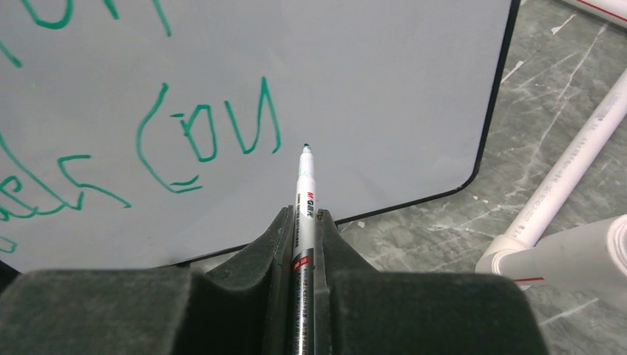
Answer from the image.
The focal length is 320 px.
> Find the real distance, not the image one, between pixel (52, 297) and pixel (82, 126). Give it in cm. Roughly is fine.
22
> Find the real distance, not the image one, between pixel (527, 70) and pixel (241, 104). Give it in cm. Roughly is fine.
36
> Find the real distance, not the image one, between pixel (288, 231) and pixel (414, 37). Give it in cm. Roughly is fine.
15
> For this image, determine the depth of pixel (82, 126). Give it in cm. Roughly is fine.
20
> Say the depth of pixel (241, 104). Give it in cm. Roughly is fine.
21
